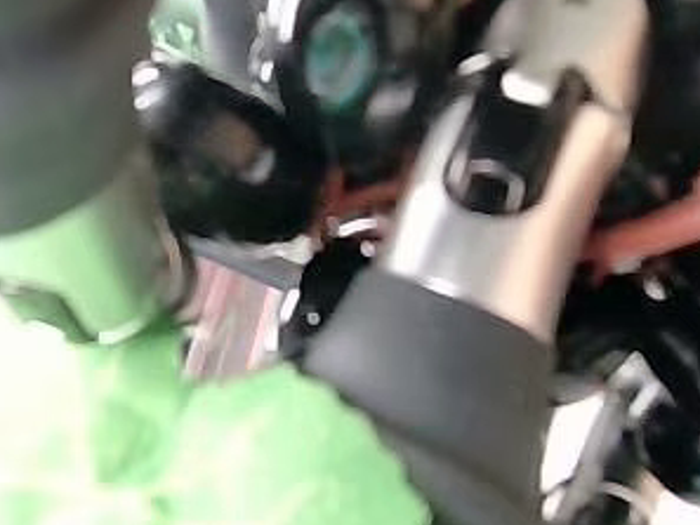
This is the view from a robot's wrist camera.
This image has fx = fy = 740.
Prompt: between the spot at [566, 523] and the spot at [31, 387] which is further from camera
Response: The spot at [566, 523]

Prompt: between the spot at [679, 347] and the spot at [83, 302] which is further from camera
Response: The spot at [679, 347]

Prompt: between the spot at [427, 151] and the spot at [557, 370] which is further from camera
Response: The spot at [557, 370]

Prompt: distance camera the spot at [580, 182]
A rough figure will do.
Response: 9 cm

